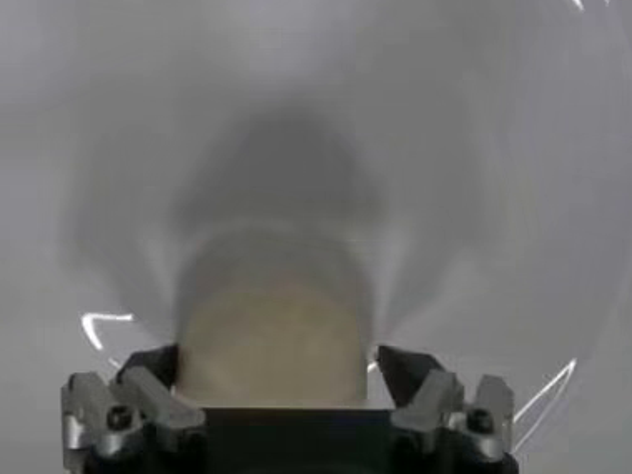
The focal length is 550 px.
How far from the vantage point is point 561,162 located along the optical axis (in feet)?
0.818

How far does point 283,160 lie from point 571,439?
0.186m

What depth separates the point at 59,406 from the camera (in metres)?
0.217

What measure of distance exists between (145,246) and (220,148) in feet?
0.170

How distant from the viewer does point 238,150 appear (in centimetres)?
22.7

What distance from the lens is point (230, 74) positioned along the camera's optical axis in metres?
0.223

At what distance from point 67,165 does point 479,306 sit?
7.43 inches

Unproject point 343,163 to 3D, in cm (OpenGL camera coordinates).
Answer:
(1.1, 3.1, -23.6)

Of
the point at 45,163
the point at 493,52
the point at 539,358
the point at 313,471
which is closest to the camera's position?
the point at 313,471

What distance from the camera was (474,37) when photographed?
23.6 cm

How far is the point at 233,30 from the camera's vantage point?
0.221 meters

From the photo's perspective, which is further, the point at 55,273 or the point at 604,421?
the point at 604,421

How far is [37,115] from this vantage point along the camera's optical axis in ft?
0.683

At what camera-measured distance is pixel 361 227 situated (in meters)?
0.240

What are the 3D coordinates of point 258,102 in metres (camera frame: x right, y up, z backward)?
(-0.025, 0.056, -0.226)

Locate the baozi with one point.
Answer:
(271, 320)

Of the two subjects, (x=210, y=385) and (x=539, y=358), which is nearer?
(x=210, y=385)

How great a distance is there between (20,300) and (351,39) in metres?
0.175
